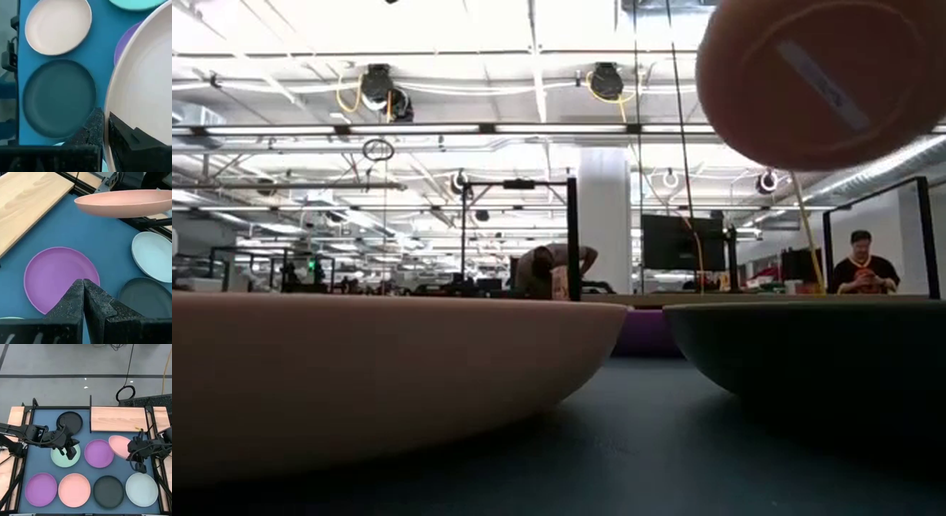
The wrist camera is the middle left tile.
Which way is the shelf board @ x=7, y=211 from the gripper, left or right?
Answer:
It's left for the shelf board @ x=7, y=211.
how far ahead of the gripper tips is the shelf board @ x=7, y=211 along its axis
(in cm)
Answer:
35.8 cm forward.
